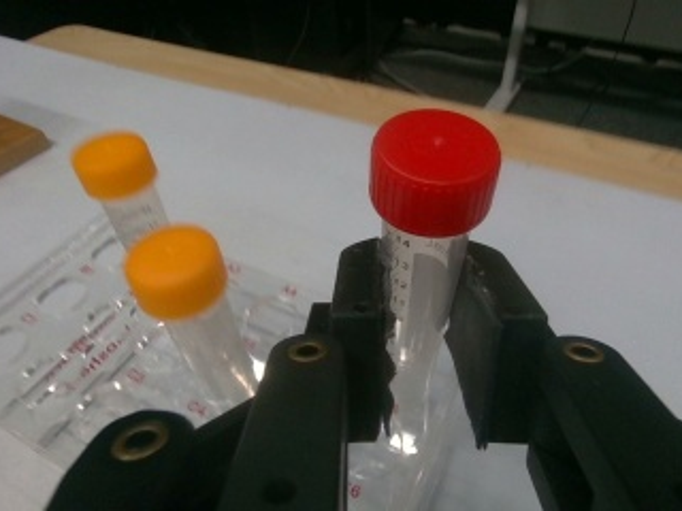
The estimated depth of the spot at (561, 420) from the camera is 60mm.
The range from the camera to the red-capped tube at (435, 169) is 57mm.
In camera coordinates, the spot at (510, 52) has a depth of 1492mm.
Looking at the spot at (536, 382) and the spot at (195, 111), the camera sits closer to the spot at (536, 382).
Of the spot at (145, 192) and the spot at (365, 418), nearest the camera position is the spot at (365, 418).
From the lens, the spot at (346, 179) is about 319mm away.
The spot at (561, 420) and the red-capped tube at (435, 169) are 37mm apart.
